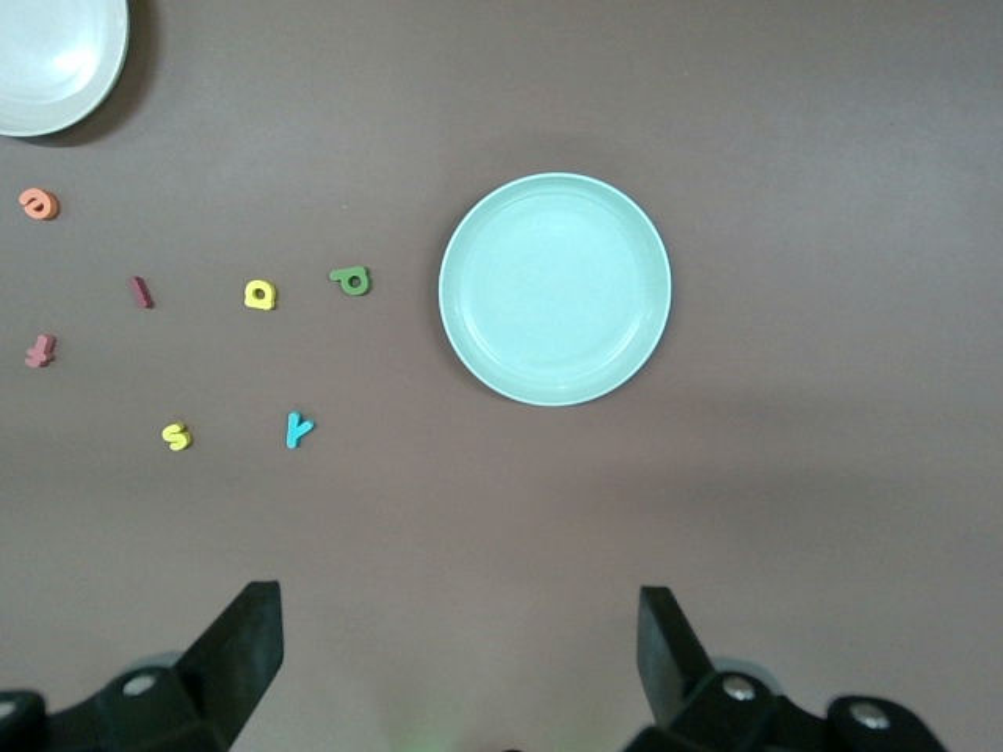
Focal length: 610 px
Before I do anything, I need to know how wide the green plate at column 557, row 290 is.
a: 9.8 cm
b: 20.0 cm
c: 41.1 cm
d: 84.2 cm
b
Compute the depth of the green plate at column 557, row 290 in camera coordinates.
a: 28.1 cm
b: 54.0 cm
b
